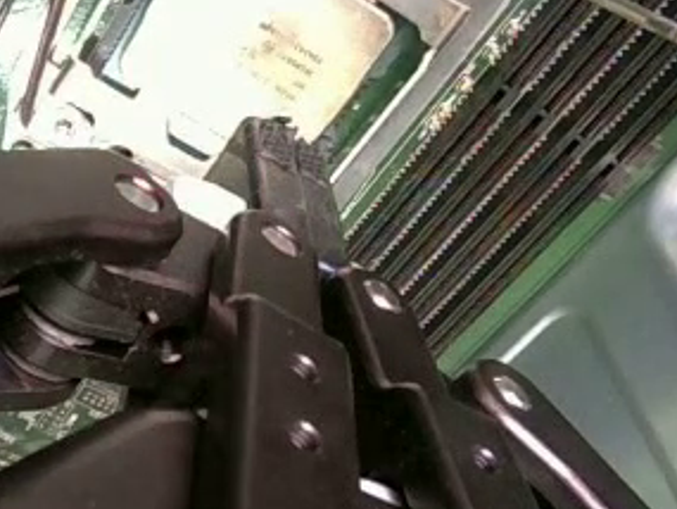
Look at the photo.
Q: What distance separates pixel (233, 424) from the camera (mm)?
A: 84
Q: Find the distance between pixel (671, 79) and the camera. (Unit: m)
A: 0.203
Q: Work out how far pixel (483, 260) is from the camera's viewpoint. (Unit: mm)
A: 222
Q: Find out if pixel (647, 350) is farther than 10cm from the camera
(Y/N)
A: Y
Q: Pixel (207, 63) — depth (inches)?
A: 7.2
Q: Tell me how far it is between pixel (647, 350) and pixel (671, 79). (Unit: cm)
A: 5.5
